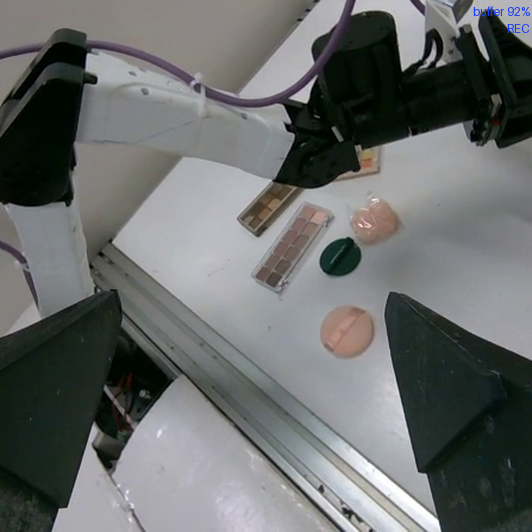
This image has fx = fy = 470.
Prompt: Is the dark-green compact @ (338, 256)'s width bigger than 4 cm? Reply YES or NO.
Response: YES.

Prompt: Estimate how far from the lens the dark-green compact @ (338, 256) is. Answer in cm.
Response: 57.3 cm.

